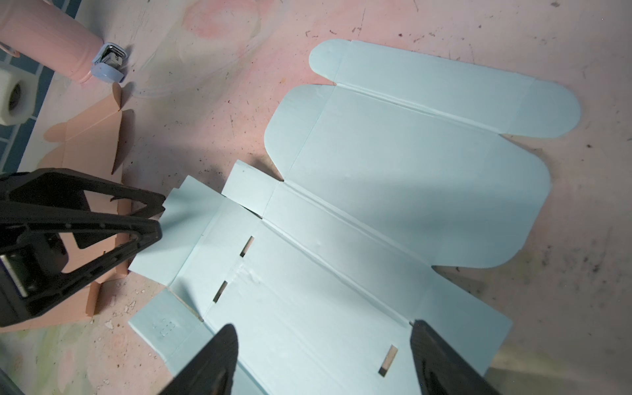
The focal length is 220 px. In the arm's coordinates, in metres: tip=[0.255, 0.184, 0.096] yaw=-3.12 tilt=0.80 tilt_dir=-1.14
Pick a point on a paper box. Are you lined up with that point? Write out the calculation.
Paper box: pixel (303, 258)
Going straight down, the gripper lands at: (361, 304)
Error right in the image ≈ -0.047 m
Error up in the image ≈ 0.032 m
Image right, in the arm's axes = (cos(yaw), sin(yaw)) = (cos(-3.12), sin(-3.12)) = (-1.000, -0.022)
Image up, in the arm's axes = (-sin(yaw), cos(yaw)) = (0.022, -1.000)
Move = error right × image right + error up × image up = -0.047 × (-1.000, -0.022) + 0.032 × (0.022, -1.000) = (0.048, -0.031) m
Target = tip + move = (0.255, 0.184) + (0.048, -0.031) = (0.303, 0.153) m
Distance to move = √(0.048² + (-0.031)²) = 0.057 m
Lined up (within 0.02 m)? 0.057 ≥ 0.02, so no
